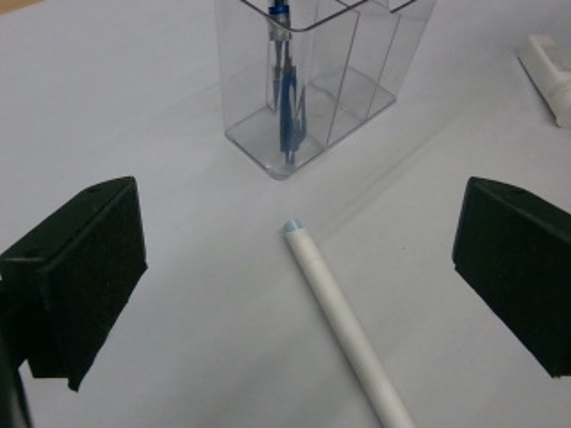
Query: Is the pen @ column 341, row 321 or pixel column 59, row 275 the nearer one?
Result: pixel column 59, row 275
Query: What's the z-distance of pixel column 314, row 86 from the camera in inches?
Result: 7.9
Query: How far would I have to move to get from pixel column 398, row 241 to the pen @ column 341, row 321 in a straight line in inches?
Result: 2.6
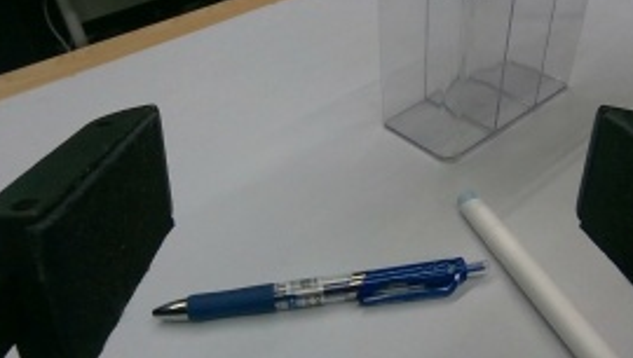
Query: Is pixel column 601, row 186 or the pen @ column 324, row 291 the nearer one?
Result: pixel column 601, row 186
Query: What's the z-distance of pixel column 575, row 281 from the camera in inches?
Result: 8.9
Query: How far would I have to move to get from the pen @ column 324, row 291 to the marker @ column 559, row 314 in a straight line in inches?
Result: 3.9
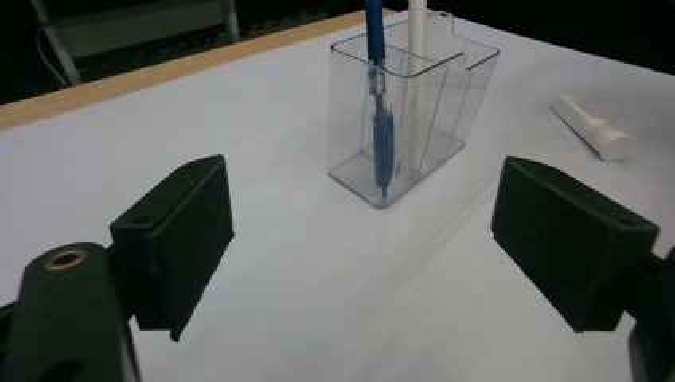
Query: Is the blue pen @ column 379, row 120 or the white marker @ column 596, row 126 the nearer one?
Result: blue pen
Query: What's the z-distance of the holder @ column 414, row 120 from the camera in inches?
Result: 8.4
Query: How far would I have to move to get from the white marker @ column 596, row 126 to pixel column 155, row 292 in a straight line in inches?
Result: 14.6
